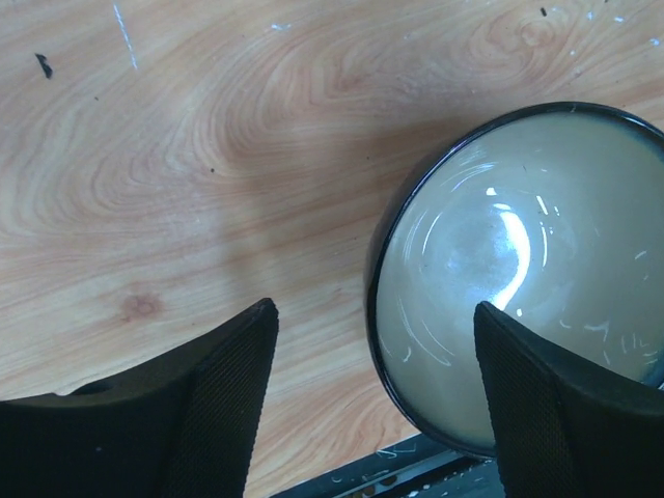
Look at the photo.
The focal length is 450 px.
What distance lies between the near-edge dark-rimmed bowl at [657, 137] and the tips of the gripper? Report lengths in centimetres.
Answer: The gap is 10.4 centimetres.
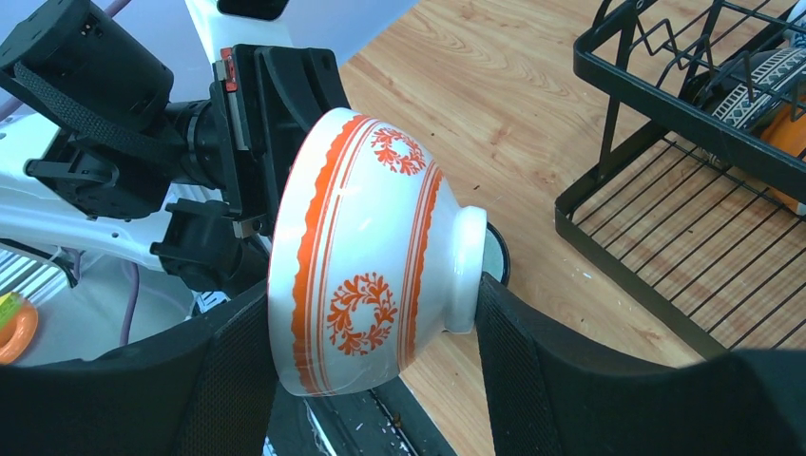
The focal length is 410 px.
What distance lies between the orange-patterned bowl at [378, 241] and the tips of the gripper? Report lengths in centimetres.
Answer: The gap is 3.6 centimetres.
